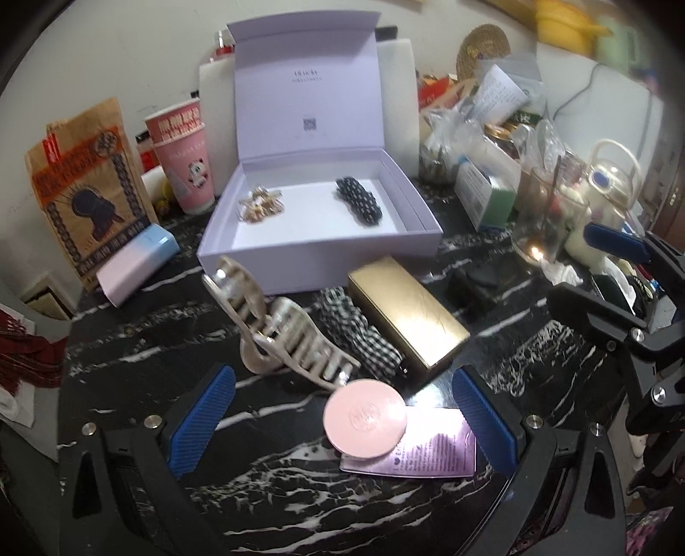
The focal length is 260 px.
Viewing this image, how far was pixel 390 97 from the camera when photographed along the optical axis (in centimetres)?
32.5

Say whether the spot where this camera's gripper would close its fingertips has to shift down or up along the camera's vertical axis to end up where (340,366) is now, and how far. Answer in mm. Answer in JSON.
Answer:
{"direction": "down", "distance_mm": 21}

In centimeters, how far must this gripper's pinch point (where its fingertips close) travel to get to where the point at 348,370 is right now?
5.8

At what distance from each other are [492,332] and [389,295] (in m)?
0.114

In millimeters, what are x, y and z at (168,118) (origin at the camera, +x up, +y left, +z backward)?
(225, 228, -234)

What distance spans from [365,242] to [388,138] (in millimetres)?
250

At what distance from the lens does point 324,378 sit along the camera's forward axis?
17.7 centimetres

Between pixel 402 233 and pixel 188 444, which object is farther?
pixel 402 233

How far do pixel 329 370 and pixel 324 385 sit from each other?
0.039 ft

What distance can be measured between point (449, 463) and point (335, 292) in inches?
6.20

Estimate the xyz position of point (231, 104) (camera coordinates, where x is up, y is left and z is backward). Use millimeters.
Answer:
(287, 170, -306)

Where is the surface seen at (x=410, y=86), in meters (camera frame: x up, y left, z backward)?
(0.318, -0.109, -0.311)

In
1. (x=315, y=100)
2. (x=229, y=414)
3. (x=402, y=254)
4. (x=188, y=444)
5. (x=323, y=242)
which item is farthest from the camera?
(x=315, y=100)

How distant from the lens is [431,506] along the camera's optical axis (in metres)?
0.127

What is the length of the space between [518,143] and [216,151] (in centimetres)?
48.7

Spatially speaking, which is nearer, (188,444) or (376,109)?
(188,444)

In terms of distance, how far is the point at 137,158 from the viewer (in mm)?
403

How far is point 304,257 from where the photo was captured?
224 millimetres

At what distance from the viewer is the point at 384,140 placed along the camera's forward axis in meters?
0.363

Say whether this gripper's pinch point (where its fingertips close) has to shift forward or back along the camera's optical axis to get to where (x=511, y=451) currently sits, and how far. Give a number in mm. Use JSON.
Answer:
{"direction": "back", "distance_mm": 75}

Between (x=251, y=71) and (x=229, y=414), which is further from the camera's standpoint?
(x=251, y=71)

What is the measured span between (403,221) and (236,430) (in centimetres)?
29.0

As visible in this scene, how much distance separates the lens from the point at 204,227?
33.7cm

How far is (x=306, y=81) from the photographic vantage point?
0.991ft

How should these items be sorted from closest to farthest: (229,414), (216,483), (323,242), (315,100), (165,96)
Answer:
(216,483)
(229,414)
(323,242)
(315,100)
(165,96)

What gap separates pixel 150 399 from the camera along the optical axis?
6.85 inches

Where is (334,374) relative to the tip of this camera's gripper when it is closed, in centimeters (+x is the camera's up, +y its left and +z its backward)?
(-2.6, 0.5, -5.1)
